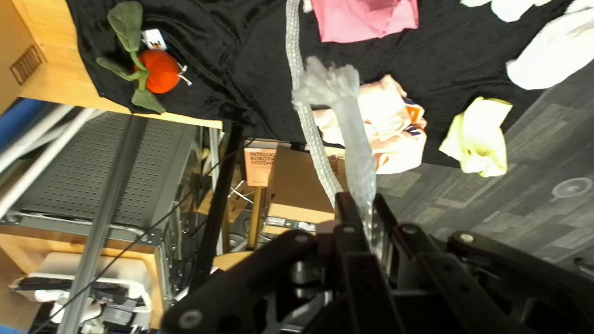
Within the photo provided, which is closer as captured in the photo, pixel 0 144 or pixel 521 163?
pixel 0 144

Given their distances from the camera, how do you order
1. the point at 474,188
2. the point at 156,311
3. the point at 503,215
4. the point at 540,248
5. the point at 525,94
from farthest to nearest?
the point at 540,248
the point at 503,215
the point at 474,188
the point at 156,311
the point at 525,94

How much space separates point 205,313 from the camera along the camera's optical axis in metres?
0.085

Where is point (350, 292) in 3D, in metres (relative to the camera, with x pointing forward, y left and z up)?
(0.086, -0.013, -0.031)

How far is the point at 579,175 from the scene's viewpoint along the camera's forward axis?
2073mm

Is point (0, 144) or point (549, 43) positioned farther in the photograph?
point (0, 144)

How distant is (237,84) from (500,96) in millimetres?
525

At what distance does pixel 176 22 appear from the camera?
23.24 inches

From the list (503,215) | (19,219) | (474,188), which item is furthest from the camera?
(503,215)

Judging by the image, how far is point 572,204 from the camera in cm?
229.9

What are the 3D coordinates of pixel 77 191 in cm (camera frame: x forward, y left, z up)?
(121.7, 79.0, -8.3)

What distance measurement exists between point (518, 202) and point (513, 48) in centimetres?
210.5

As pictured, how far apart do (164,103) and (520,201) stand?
240.7cm

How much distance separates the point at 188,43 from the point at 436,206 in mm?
2212

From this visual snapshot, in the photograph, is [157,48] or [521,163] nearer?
[157,48]

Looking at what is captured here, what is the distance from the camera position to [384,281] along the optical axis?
0.300 ft

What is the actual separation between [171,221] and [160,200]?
0.117 metres

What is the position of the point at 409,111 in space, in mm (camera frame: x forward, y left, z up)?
(668, -217, 113)

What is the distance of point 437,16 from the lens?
562 mm

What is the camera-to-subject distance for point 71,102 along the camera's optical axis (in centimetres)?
73.8

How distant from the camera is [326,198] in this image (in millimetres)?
1214

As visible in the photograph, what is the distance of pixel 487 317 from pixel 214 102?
27.94 inches

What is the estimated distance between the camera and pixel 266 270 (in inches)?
4.02
